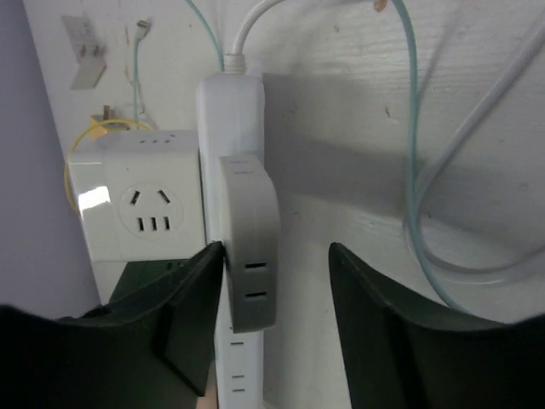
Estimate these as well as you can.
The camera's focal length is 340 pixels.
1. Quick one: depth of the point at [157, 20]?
267 millimeters
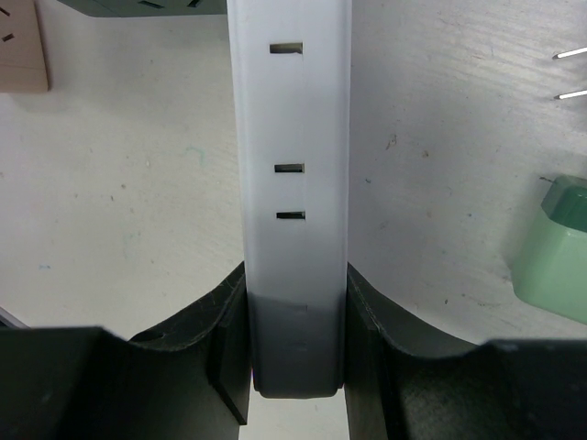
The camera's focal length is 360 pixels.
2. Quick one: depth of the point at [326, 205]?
98 millimeters
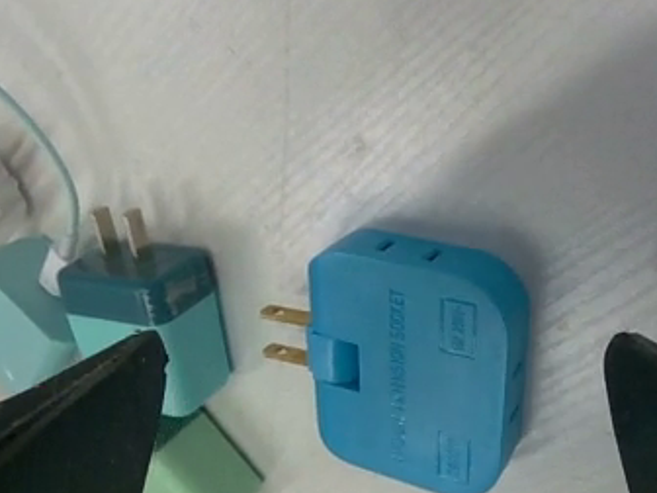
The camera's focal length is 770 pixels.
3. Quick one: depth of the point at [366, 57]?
181 millimeters
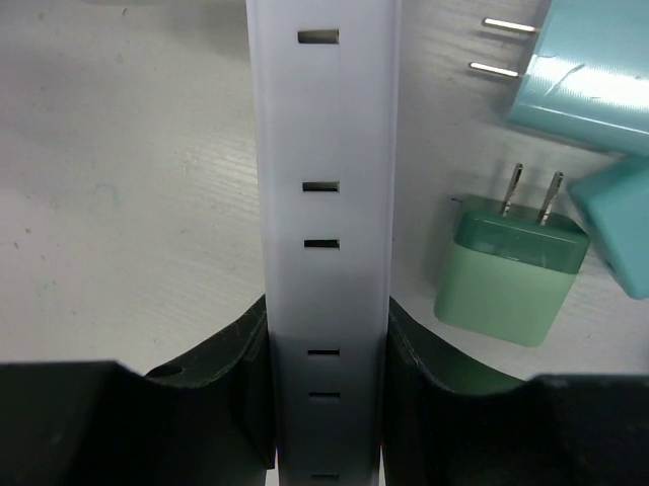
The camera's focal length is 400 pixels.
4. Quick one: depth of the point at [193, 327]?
213 millimeters
